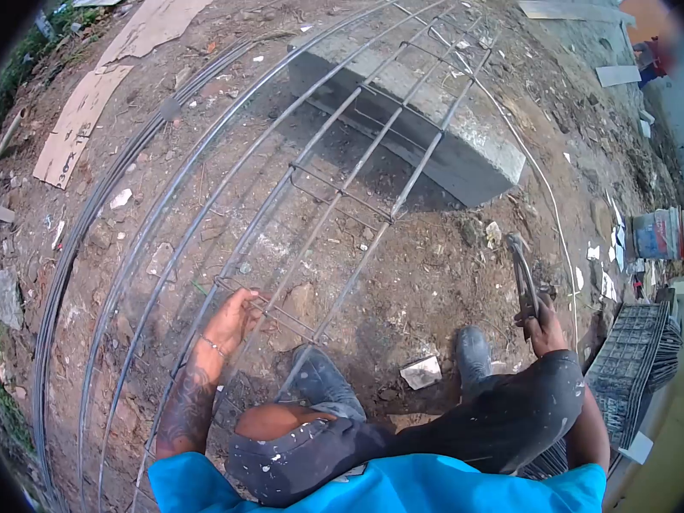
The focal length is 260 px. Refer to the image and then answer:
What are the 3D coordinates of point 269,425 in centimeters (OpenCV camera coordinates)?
(-6.7, 15.1, 19.5)

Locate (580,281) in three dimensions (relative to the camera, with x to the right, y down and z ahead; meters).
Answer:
(0.989, 0.099, 0.752)

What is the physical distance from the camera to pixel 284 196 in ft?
1.98

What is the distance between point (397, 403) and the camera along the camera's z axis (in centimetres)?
58.6

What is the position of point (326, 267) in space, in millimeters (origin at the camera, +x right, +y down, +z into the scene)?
(-37, 25, 607)

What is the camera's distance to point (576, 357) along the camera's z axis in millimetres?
206

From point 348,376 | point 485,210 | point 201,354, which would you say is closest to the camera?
point 201,354

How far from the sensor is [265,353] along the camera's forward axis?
560 millimetres

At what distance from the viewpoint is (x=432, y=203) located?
0.66 metres

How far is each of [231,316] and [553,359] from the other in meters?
0.42

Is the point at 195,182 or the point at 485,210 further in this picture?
the point at 485,210

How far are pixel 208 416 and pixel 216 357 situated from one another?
0.09 metres

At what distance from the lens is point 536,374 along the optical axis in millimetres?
232

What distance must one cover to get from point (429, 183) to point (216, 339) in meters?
0.60

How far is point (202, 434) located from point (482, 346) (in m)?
0.66

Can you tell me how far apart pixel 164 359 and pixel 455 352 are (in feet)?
2.56

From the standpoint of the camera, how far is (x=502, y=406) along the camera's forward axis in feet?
0.83

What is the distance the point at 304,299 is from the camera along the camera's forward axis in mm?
563

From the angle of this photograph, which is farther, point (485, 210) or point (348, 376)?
point (485, 210)

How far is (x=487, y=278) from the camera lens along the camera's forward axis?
25.28 inches

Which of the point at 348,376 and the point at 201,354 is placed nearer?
the point at 201,354

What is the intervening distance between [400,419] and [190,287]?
63.2cm

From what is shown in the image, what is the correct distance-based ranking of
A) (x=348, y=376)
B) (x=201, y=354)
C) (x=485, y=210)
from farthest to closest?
1. (x=485, y=210)
2. (x=348, y=376)
3. (x=201, y=354)
